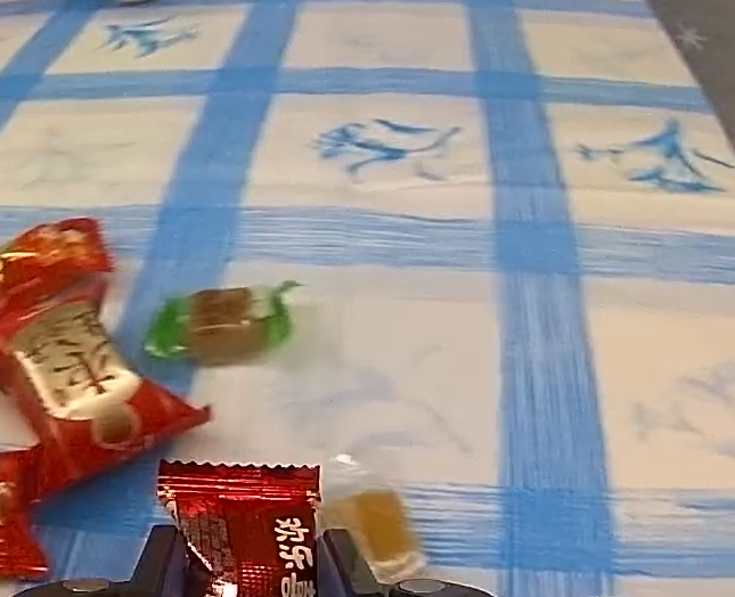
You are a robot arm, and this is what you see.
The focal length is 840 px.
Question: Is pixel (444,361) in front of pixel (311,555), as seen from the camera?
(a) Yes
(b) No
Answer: (b) No

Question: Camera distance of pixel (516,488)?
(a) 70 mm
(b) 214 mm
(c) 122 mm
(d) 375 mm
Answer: (b) 214 mm

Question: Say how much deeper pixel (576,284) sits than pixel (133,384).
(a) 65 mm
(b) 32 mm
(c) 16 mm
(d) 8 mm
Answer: (a) 65 mm

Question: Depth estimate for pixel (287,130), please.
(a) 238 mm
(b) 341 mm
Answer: (b) 341 mm

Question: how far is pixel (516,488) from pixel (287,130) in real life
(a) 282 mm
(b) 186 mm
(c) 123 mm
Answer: (b) 186 mm

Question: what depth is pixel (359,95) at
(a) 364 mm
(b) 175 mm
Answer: (a) 364 mm

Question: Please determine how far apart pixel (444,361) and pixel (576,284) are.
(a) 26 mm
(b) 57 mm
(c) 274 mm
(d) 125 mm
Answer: (b) 57 mm

